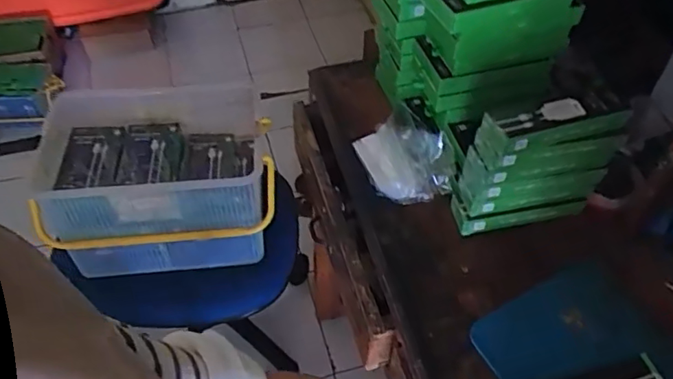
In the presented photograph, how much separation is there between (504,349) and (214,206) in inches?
18.35

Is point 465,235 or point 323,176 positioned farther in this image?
point 323,176

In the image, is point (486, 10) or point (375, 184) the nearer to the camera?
point (486, 10)

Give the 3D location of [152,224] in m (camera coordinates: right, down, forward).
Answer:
(-0.279, 0.054, 0.827)

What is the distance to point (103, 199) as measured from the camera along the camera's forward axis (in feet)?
2.52

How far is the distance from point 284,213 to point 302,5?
1.27 meters

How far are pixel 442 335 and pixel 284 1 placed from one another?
1714 millimetres

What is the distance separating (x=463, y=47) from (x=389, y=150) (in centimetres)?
15.3

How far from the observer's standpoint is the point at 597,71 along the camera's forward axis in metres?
0.77

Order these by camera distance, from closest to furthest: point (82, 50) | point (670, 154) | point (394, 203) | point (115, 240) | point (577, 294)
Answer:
point (670, 154) → point (577, 294) → point (394, 203) → point (115, 240) → point (82, 50)

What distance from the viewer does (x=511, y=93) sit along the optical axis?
27.66 inches

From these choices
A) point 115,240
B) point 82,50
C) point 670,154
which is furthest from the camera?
point 82,50

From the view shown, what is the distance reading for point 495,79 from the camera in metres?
0.68

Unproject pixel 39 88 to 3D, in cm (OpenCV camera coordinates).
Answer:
(-85.1, -28.8, 156.4)

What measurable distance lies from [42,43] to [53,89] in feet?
0.93

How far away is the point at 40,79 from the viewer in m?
1.57

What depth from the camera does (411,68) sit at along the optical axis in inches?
28.91

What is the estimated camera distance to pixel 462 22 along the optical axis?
586 millimetres

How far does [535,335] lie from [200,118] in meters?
0.62

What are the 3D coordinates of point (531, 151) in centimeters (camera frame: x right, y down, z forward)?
(20.7, -4.0, 57.8)

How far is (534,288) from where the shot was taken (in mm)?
623

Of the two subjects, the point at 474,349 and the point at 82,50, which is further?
the point at 82,50

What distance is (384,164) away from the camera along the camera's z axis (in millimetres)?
685
